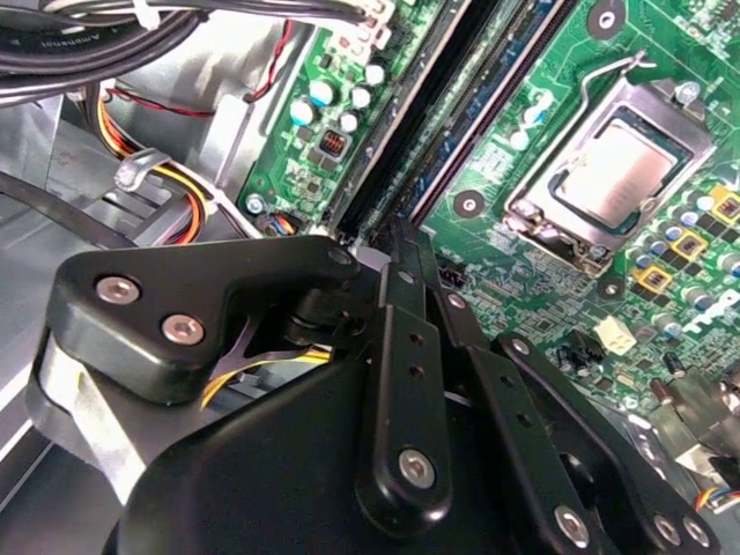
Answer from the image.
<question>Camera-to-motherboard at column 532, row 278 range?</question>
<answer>0.197 meters</answer>
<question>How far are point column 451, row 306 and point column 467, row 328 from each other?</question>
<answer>0.010 meters</answer>
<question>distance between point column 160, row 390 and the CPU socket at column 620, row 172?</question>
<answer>0.166 meters</answer>
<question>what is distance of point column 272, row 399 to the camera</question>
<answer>0.075 meters</answer>
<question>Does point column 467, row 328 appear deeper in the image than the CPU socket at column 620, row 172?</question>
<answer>no</answer>
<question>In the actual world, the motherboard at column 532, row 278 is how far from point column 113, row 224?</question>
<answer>0.183 meters</answer>
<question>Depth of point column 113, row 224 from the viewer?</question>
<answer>0.199 meters</answer>
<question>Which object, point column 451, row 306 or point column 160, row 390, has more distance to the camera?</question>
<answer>point column 451, row 306</answer>
